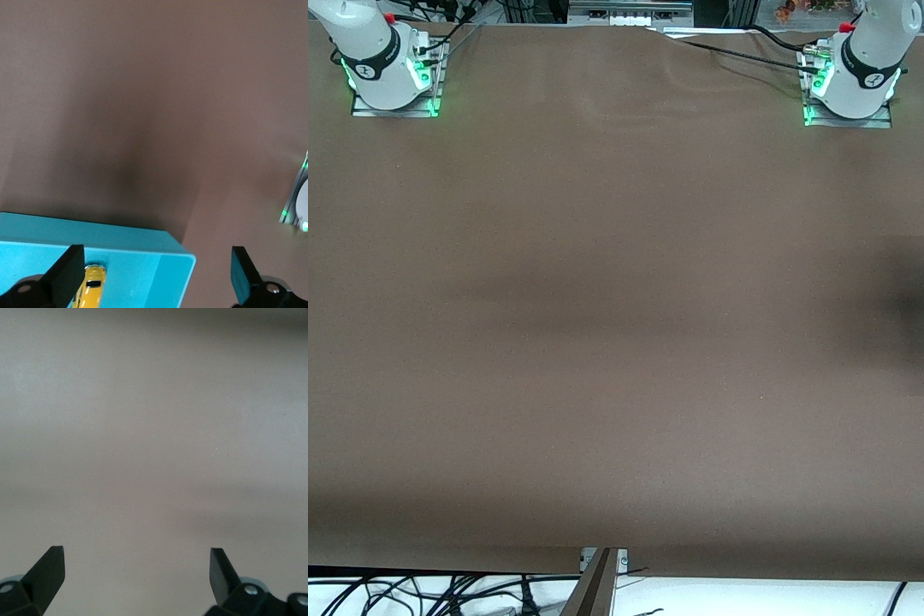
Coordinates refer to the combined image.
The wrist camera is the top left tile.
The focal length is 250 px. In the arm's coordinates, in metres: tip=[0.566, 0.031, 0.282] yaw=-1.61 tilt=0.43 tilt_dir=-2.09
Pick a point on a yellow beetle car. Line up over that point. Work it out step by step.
Yellow beetle car: at (90, 287)
Spot straight below the gripper: (104, 151)
Error right in the picture ~ -0.051 m
Error up in the picture ~ -0.233 m
Picture right, in the arm's axes = (cos(yaw), sin(yaw)) = (cos(-1.61), sin(-1.61)) = (-0.039, -0.999)
Picture up, in the arm's axes = (-sin(yaw), cos(yaw)) = (0.999, -0.039)
Move = error right * picture right + error up * picture up = -0.051 * (-0.039, -0.999) + (-0.233) * (0.999, -0.039) = (-0.231, 0.060) m
New position = tip + move = (0.566, 0.031) + (-0.231, 0.060) = (0.335, 0.091) m
Length of the move = sqrt((-0.231)**2 + 0.060**2) = 0.239 m
Lined up to begin with (within 0.02 m)? 0.239 >= 0.02, so no
